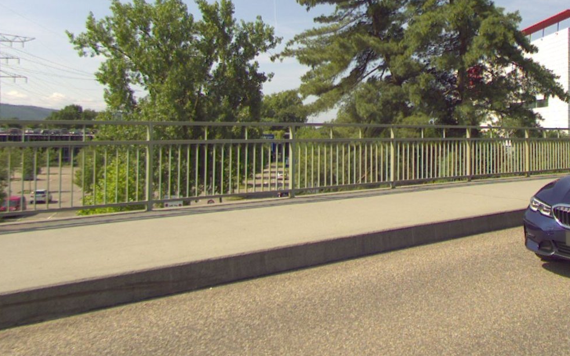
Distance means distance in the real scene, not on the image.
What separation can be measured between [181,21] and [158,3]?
230 centimetres

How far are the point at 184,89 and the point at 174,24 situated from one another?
16.6 ft

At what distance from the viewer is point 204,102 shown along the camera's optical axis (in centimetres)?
5171

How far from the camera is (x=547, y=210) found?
5890 mm

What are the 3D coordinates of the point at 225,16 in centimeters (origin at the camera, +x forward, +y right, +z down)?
(4494, -464, -1224)

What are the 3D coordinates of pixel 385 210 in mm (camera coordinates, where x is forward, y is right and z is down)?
(8162, 1440, 440)

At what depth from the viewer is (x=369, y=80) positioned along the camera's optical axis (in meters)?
23.3

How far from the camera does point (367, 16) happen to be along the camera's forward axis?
25115 mm

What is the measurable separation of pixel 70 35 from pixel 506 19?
35.6 metres

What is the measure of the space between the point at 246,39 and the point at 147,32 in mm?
7750

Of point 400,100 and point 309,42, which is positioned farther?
point 309,42

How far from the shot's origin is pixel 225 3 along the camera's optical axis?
45.2m

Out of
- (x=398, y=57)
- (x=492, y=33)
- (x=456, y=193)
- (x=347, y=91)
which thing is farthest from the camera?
(x=347, y=91)

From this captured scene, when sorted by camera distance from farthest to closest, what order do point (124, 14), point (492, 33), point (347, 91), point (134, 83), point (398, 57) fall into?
point (134, 83), point (124, 14), point (347, 91), point (398, 57), point (492, 33)

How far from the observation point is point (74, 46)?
45.8 meters

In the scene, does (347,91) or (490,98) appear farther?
(347,91)

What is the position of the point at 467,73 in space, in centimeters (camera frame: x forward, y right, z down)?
(2311, 754, -414)

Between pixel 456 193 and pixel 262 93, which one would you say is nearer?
pixel 456 193

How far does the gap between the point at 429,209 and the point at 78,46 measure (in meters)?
42.9

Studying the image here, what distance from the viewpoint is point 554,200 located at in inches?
231

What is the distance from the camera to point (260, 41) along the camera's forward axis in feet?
158

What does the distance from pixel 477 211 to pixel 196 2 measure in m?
40.3

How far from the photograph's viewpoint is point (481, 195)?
31.8 ft
